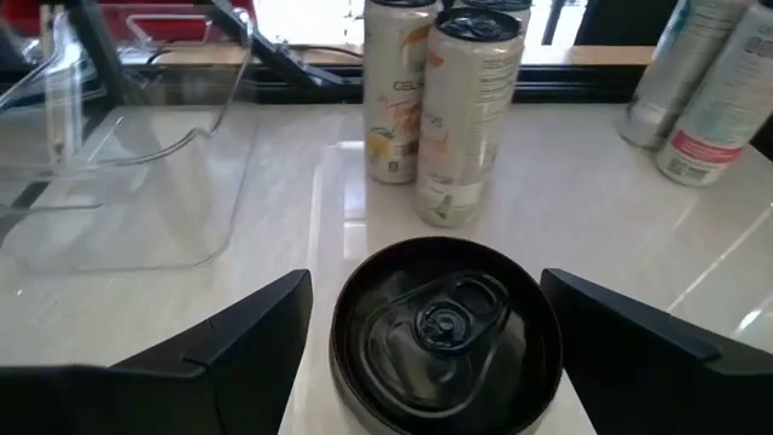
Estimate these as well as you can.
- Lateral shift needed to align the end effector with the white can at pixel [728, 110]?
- right 27.1 cm
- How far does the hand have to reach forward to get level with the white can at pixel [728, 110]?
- 24.0 cm
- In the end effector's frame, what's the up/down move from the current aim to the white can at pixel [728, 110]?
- up 2.7 cm
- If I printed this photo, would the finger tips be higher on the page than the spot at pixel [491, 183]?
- no
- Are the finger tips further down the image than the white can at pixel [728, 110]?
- yes
